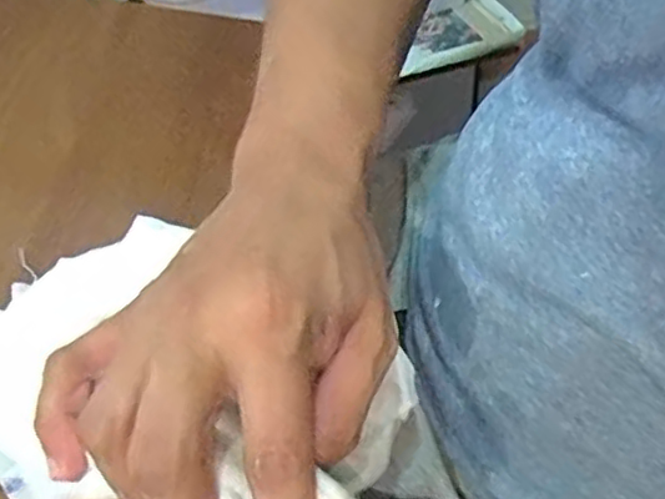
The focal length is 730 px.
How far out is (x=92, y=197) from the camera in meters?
0.39

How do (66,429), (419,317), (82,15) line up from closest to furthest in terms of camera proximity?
(66,429) → (419,317) → (82,15)

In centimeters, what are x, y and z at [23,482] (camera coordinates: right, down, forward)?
(-10.3, 7.9, 25.4)

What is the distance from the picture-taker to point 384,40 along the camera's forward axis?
0.34 meters

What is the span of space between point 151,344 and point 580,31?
0.599ft

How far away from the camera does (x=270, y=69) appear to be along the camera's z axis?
331 mm

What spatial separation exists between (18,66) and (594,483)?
38.7 cm

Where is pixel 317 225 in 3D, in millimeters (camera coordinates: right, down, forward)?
(-4, -8, 271)

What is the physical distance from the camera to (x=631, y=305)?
243mm

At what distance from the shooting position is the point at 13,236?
35.9cm

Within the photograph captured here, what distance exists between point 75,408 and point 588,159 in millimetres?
205

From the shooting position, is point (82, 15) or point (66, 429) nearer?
point (66, 429)

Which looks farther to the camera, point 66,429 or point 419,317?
point 419,317

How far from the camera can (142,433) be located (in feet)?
0.72

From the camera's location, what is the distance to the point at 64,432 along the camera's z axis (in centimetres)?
25.6

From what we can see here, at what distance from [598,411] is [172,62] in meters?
0.34

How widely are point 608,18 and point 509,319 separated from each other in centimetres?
11.4

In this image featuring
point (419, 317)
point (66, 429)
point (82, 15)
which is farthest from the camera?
point (82, 15)

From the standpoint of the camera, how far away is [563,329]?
264mm

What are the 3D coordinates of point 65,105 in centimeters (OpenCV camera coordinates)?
(-14.7, -7.9, 43.6)

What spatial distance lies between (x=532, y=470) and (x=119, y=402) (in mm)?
157

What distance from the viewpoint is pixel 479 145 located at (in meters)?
0.33
